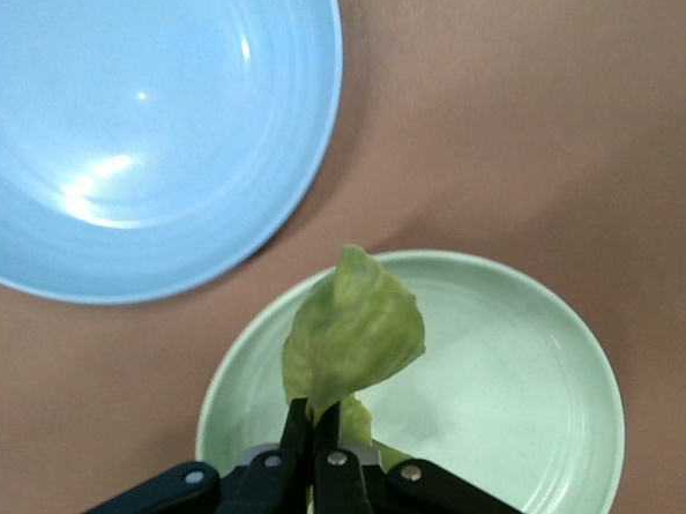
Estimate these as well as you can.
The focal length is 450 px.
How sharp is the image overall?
Slightly soft and grainy
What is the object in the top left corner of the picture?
It is a shiny, round blue dish, partly cut off by the edge of the picture.
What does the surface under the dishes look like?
It is a plain brown surface, like a tabletop.
Camera distance of the blue plate near (125, 131), in mm? Use a full sentence.
The blue plate near (125, 131) appears at a camera distance of 197 millimeters.
How much further away from here is pixel (201, 69) than pixel (366, 412), in mm? Use a full sentence.
Along the optical axis, pixel (201, 69) is offset behind pixel (366, 412) by 32 millimeters.
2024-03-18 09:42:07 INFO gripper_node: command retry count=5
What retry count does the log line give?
The log line gives a retry count of 5.
depth from camera for the mint plate near (528, 373)
I need it in mm. Use a full sentence.
In camera coordinates, the mint plate near (528, 373) has a depth of 218 millimeters.
